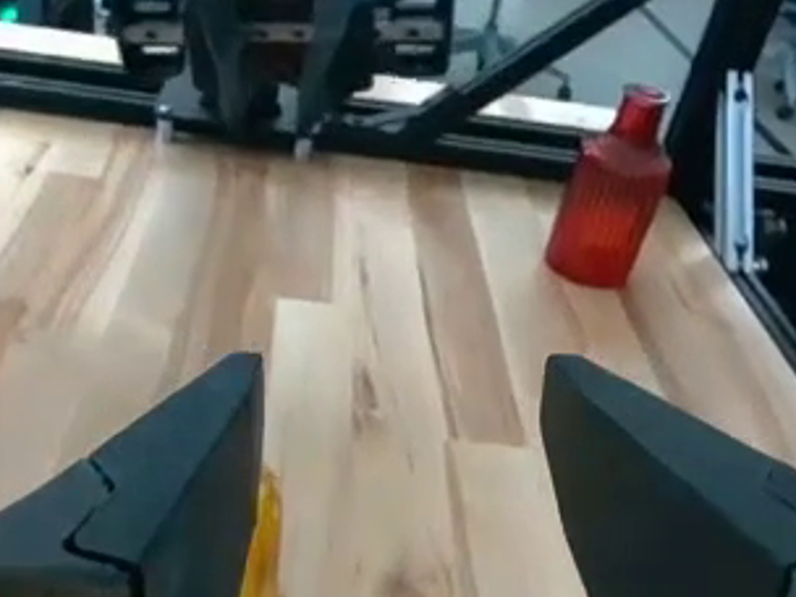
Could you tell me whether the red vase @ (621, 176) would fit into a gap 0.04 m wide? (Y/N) N
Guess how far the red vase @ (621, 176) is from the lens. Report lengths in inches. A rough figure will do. 21 in
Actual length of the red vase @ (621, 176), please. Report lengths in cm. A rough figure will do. 13 cm
